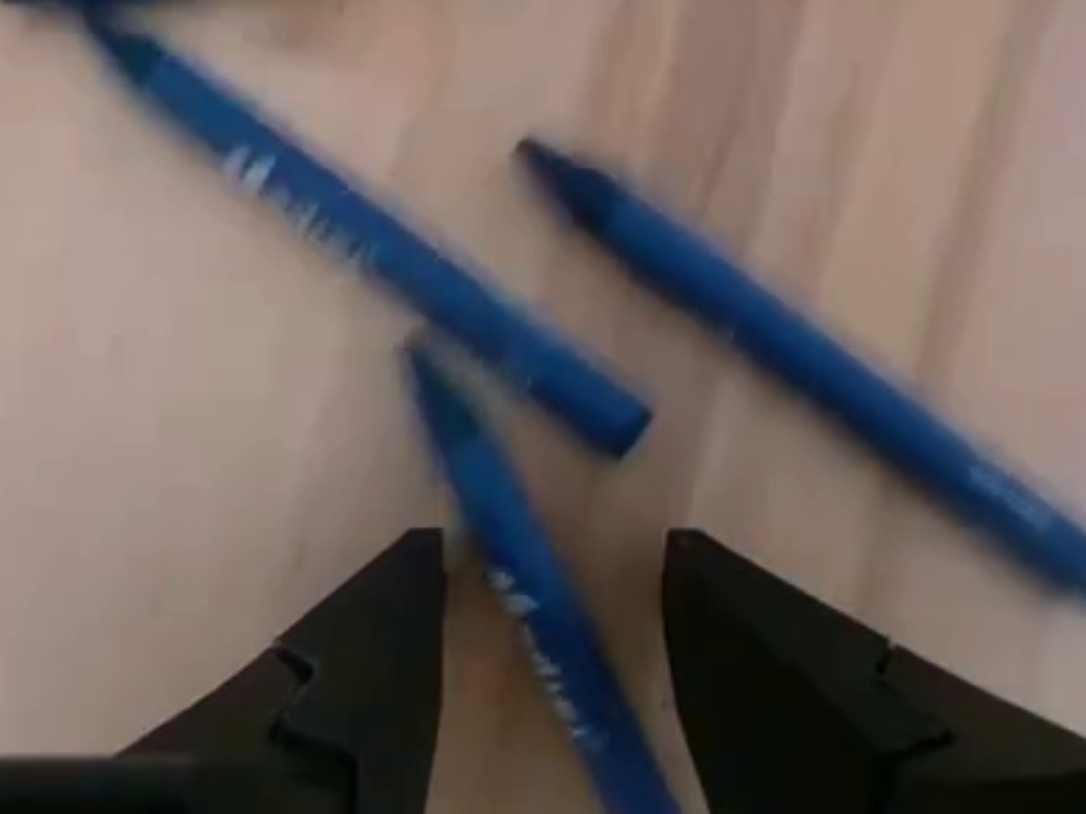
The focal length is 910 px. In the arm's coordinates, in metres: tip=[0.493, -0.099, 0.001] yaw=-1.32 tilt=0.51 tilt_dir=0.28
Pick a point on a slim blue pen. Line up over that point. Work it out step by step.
Slim blue pen: at (534, 590)
Where the gripper would land: (563, 563)
Gap right in the picture ≈ -0.004 m
Gap up in the picture ≈ -0.003 m
Picture right, in the arm's axes = (cos(yaw), sin(yaw)) = (cos(-1.32), sin(-1.32)) = (0.248, -0.969)
Picture up, in the arm's axes = (-sin(yaw), cos(yaw)) = (0.969, 0.248)
Move = gap right × picture right + gap up × picture up = -0.004 × (0.248, -0.969) + (-0.003) × (0.969, 0.248) = (-0.004, 0.003) m
Goal = tip + move = (0.493, -0.099) + (-0.004, 0.003) = (0.489, -0.096) m
Distance to move = √((-0.004)² + 0.003²) = 0.005 m
Lined up to begin with (within 0.02 m)? 0.005 < 0.02, so yes
